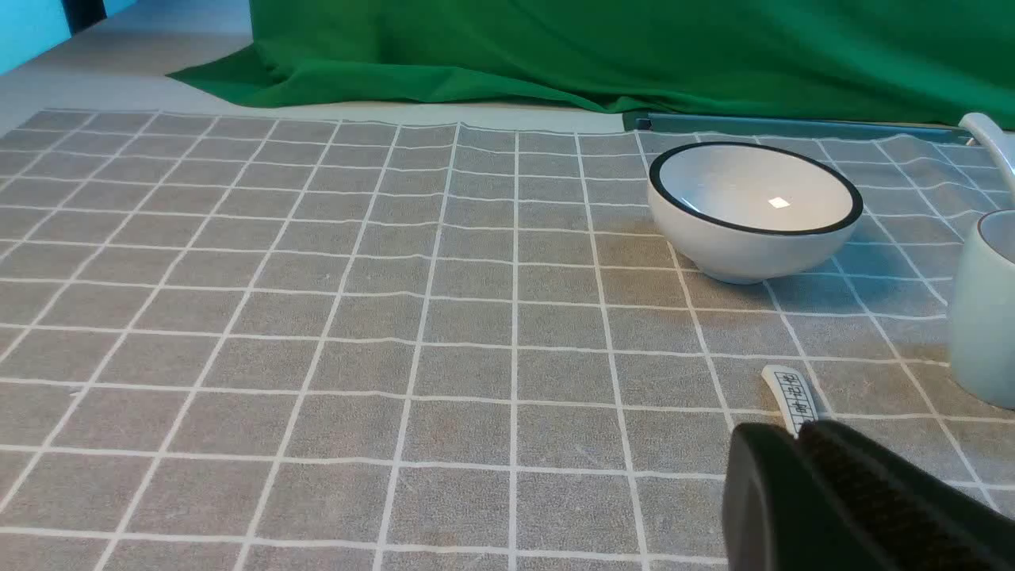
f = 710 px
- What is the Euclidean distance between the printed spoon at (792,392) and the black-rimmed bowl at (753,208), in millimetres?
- 148 millimetres
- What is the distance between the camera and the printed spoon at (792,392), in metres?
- 0.329 metres
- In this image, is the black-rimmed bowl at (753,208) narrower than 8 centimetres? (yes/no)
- no
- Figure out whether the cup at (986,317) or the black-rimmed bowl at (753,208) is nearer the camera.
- the cup
